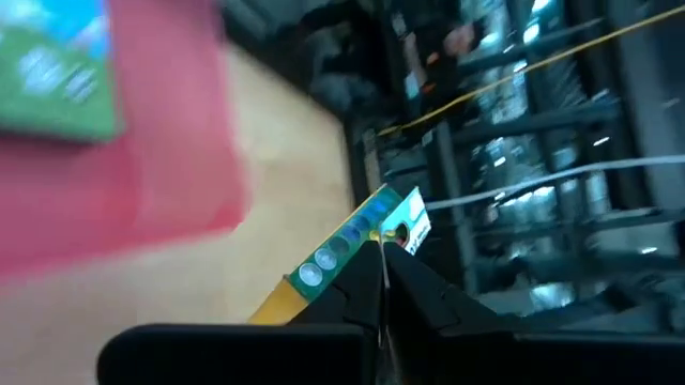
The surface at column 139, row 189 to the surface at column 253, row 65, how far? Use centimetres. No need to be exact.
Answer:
Roughly 20 cm.
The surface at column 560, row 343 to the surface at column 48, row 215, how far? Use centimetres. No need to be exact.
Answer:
Roughly 20 cm.
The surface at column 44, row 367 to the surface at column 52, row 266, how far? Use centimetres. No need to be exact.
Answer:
Roughly 4 cm.
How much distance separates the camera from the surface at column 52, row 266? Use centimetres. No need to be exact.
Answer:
Roughly 16 cm.
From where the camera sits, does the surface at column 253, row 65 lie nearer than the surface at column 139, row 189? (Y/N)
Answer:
N.
